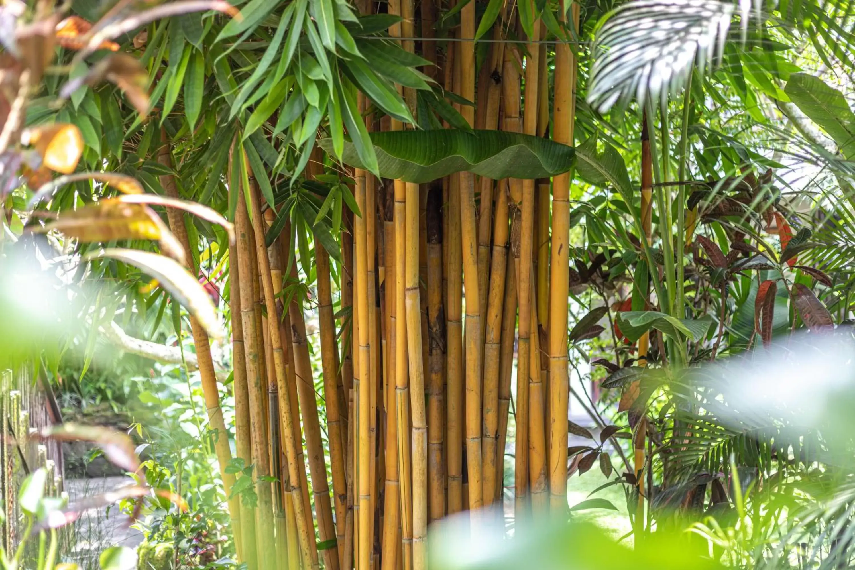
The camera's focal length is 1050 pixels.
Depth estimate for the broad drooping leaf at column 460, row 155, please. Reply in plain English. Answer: Somewhere near 307 cm.
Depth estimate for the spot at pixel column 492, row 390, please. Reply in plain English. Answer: Somewhere near 356 cm.
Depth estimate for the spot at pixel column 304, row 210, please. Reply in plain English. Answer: Somewhere near 371 cm.
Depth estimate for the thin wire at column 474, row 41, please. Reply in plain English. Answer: Somewhere near 313 cm.
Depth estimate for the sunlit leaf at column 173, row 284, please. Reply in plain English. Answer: Somewhere near 194 cm.
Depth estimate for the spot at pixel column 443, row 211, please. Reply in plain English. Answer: Somewhere near 363 cm.
